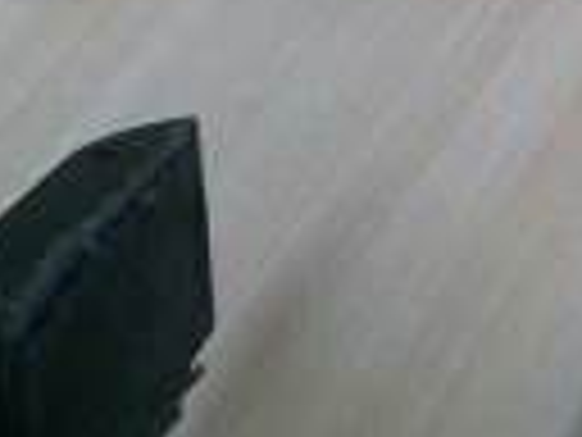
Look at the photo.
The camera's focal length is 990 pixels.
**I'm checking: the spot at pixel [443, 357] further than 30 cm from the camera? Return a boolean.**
false

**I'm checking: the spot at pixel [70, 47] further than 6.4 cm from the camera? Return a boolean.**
true

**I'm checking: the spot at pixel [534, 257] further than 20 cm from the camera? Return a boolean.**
false

